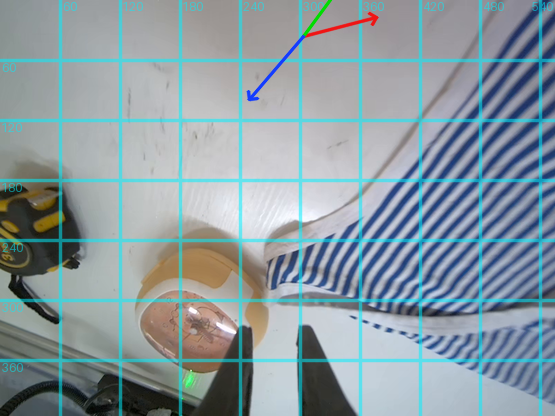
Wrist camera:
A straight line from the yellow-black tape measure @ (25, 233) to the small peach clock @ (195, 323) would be 5.4 inches long.
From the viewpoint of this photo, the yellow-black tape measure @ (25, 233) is 6.5 inches away.
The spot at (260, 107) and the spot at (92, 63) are 4.4 inches apart.
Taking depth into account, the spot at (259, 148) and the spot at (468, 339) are 8.9 inches apart.
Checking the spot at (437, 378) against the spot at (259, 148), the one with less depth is the spot at (259, 148).
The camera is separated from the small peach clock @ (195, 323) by 7.0 inches.
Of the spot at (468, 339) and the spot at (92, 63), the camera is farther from the spot at (468, 339).
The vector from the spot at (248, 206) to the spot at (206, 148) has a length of 1.9 inches.
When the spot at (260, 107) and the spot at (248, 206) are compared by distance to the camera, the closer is the spot at (260, 107).
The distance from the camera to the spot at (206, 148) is 6.3 inches.
